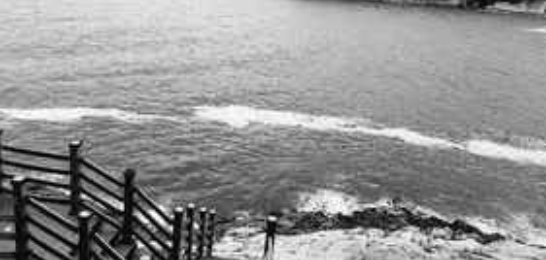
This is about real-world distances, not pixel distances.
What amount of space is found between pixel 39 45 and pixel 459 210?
1771 inches

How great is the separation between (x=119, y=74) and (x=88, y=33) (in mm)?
25317

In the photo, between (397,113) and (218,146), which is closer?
(218,146)

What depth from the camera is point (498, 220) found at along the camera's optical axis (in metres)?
23.2

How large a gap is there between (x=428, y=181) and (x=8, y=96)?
25.9 m

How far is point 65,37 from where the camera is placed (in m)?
59.5

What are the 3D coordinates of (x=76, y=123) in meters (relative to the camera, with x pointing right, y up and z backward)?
(-11.21, 0.37, -29.20)

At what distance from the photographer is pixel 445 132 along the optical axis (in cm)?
3431

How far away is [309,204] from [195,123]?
37.0 ft

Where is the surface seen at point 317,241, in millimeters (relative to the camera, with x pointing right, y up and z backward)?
(1261, -3374, -16815)

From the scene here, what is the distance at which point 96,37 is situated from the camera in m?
61.5

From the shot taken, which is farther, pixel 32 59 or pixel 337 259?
pixel 32 59

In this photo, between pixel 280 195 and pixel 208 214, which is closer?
pixel 208 214

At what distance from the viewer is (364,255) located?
14.0 m

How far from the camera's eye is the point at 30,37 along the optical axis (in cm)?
5721

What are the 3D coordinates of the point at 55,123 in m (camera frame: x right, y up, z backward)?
(-12.43, 0.37, -29.03)

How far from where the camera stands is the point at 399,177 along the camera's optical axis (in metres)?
26.4

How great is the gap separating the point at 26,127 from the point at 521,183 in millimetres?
25204

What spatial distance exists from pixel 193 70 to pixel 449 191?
90.8 ft

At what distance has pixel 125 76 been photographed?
41.9 meters

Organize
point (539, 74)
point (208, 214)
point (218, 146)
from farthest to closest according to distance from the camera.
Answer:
1. point (539, 74)
2. point (218, 146)
3. point (208, 214)

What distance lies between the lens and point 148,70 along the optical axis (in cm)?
4527

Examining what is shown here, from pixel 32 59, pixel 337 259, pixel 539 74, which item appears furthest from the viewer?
pixel 539 74
